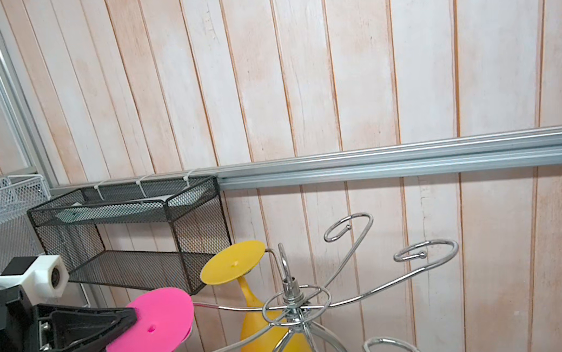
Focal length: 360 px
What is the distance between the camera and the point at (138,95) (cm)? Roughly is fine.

63 cm.

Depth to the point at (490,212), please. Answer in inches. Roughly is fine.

18 in.

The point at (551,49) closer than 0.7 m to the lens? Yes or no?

Yes.

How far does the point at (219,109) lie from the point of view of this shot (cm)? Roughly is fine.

57 cm.

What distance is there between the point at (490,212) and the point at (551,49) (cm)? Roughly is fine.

17 cm.

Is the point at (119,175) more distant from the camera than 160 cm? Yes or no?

No.

